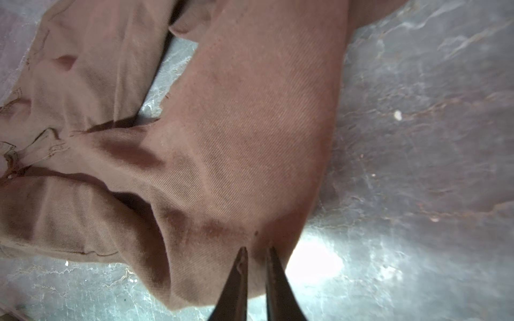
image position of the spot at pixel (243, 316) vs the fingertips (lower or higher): Lower.
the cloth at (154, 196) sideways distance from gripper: Left by 8 cm.
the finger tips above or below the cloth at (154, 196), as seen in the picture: Below.
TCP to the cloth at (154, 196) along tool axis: 6 cm.
